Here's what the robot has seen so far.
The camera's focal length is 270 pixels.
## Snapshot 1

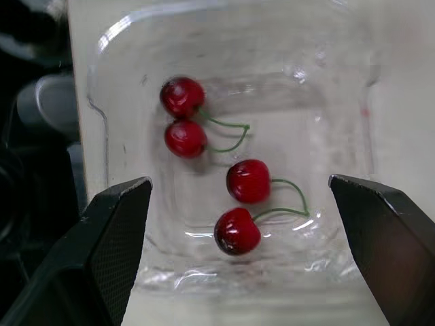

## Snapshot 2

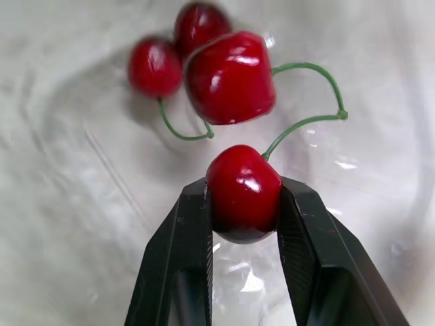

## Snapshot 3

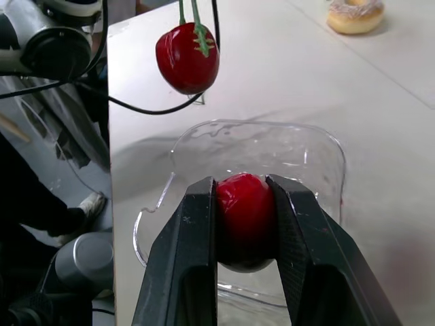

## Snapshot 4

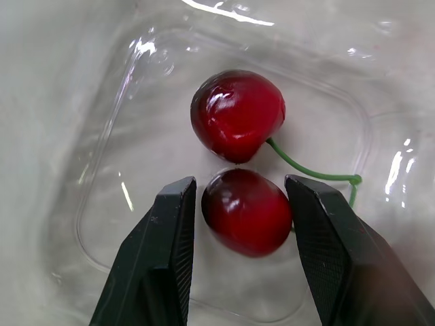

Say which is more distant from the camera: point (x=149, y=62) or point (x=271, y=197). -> point (x=149, y=62)
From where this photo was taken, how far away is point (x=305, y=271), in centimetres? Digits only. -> 8.4
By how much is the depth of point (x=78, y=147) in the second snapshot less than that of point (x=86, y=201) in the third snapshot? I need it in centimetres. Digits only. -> 109.5
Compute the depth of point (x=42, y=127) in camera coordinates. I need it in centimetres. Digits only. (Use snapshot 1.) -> 34.0
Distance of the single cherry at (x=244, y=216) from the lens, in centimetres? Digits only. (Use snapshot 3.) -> 7.7
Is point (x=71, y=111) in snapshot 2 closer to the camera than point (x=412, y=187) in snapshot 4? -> No.
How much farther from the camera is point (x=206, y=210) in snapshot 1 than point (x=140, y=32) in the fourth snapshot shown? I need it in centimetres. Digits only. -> 9.6
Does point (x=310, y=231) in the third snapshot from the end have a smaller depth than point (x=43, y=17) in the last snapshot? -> Yes.
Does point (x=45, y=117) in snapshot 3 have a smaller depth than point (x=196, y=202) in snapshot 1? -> No.
